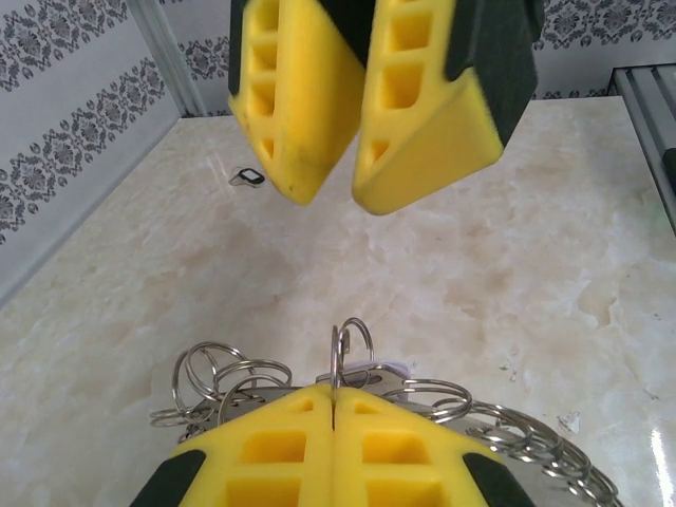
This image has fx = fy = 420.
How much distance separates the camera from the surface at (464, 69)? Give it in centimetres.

Estimated at 8.5 cm.

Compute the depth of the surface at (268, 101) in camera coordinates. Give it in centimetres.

It's roughly 12.7 cm from the lens.

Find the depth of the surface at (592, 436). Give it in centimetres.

I'd estimate 27.6 cm.

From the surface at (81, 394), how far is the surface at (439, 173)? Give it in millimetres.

~410 mm

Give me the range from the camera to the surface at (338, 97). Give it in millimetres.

About 134 mm.

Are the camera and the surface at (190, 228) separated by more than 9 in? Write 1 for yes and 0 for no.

1

